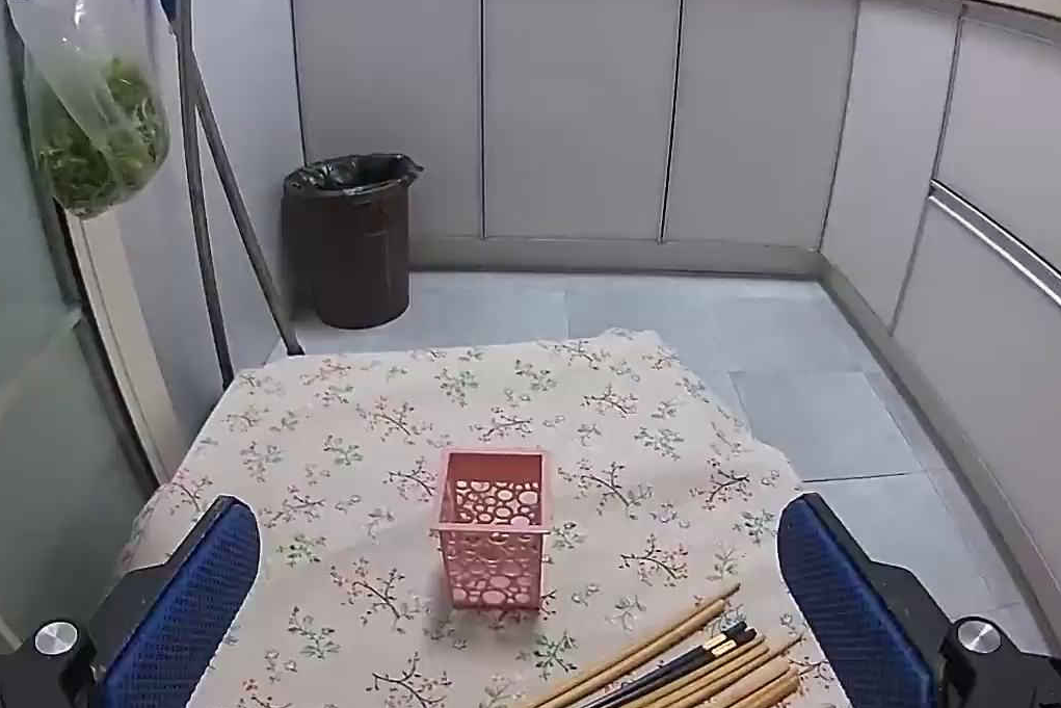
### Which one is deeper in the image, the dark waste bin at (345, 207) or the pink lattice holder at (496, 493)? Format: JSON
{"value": "dark waste bin"}

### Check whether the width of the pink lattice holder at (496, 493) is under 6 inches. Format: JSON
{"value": true}

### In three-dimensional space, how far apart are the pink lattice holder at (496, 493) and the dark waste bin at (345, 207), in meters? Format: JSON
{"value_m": 0.818}

